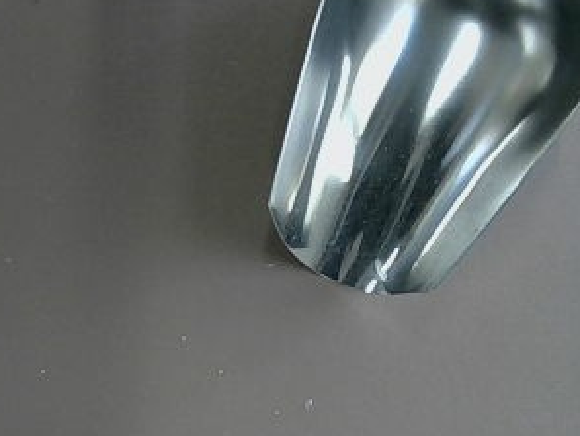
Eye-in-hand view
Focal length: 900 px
### What's the camera's distance to the metal scoop at (x=442, y=90)?
1: 670 millimeters
2: 326 millimeters
2

### What's the 3D distance point (x=532, y=321) to the metal scoop at (x=442, y=90)?
1: 96 millimeters
2: 151 millimeters
1

### How far away does point (x=75, y=350) sit from the point where this was shot?
1: 338 millimeters
2: 174 millimeters
3: 90 millimeters
1

### Measure point (x=4, y=350) to point (x=75, y=350), straight line.
1: 26 millimeters
2: 16 millimeters
1

### Guess how far point (x=532, y=321) is from the lens.
1: 536 millimeters
2: 226 millimeters
3: 348 millimeters
4: 147 millimeters
3

